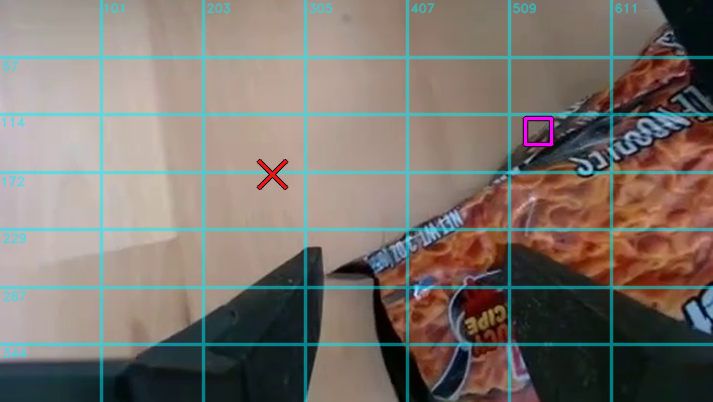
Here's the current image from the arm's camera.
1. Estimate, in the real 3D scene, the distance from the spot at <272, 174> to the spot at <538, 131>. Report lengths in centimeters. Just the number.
9.5
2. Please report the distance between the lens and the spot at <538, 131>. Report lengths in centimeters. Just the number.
15.8
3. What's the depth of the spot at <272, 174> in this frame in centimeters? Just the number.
15.1
